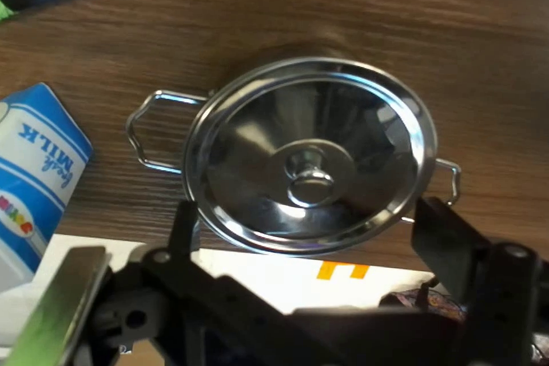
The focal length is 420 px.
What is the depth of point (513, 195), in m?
0.232
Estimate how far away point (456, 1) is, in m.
0.170
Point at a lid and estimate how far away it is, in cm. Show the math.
Location: (310, 148)
Opposite edges: (186, 144), (433, 168)
Apparent size = sqrt((433 - 186)^2 + (168 - 144)^2) = 248 px
Real size ≈ 10.4 cm
Distance from the camera = focal length * real size / apparent size = 420 * 10.4 / 248 = 17.6 cm
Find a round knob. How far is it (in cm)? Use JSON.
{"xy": [310, 186], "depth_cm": 17.8}
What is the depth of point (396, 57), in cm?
18.4
